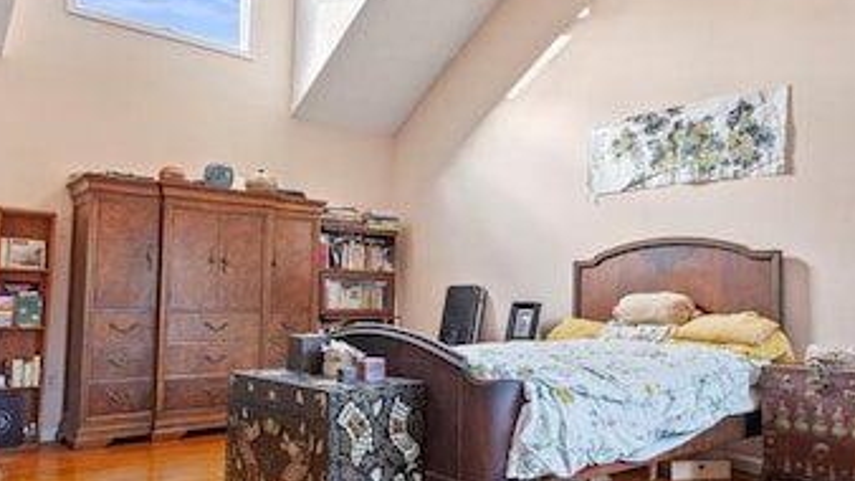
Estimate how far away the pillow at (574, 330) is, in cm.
430.1
